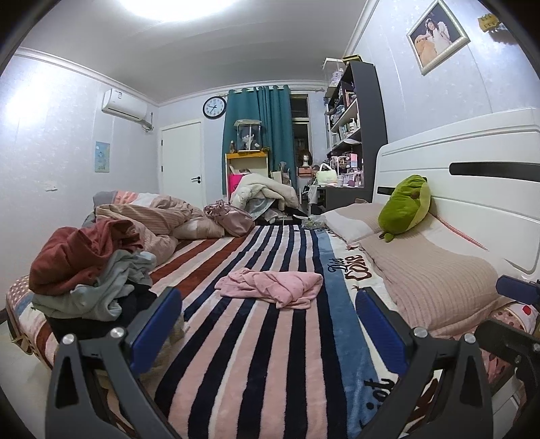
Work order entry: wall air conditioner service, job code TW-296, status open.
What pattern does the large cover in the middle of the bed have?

Lengthwise stripes

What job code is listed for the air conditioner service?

The job code listed is TW-296.

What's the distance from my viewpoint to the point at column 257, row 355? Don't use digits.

Thirty-three centimetres.

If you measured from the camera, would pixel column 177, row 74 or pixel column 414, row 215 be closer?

Pixel column 414, row 215.

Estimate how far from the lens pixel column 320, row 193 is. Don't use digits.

One hundred eighty-nine centimetres.

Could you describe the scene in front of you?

I see a bedroom with a large bed running through the middle of the view, with a folded pink cloth on it and a green cushion off to the right. Clothes and bedding are heaped on the left, and at the back there are a white door, a teal curtain and a tall dark shelf unit. Dark gripper parts show at the lower edges of the view.

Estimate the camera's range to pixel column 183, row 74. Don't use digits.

Two hundred twenty-seven centimetres.

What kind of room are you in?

A bedroom

